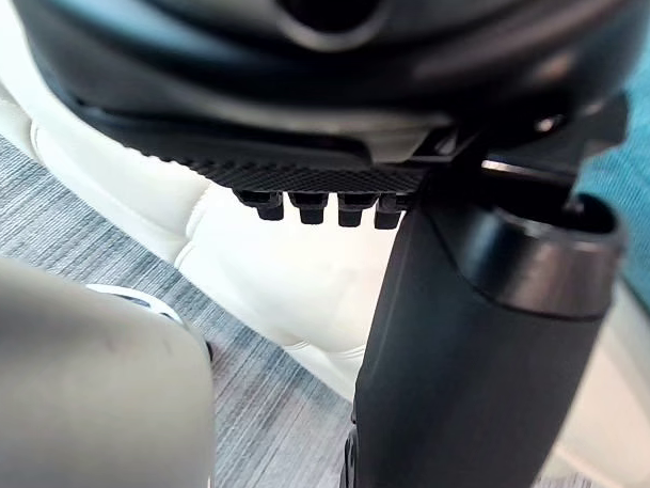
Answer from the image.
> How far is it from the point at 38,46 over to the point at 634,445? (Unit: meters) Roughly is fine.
~0.36 meters
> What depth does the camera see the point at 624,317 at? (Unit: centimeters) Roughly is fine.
~22 centimeters
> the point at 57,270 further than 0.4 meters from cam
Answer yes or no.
Yes
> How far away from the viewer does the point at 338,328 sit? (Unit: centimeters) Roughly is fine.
~30 centimeters
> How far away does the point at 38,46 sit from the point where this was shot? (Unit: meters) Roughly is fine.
~0.05 meters
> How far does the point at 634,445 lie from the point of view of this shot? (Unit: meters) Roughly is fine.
~0.21 meters
